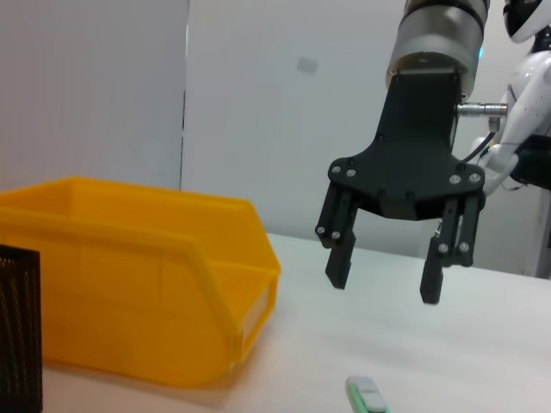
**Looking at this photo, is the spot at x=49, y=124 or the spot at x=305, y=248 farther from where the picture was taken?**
The spot at x=305, y=248.

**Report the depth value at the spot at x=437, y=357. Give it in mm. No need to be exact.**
474 millimetres.

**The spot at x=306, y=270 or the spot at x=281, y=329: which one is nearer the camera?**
The spot at x=281, y=329.

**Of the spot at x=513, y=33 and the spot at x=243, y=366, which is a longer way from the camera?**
The spot at x=513, y=33.

